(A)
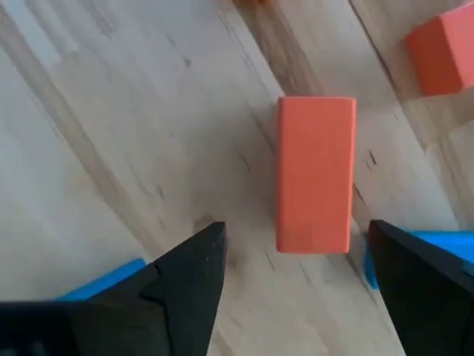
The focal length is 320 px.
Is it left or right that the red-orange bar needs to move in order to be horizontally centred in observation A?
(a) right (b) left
b
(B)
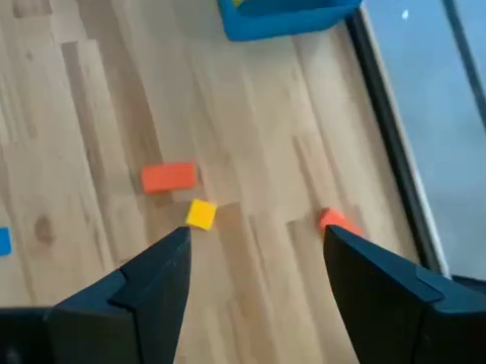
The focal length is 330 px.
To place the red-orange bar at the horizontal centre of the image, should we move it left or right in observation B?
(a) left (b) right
b
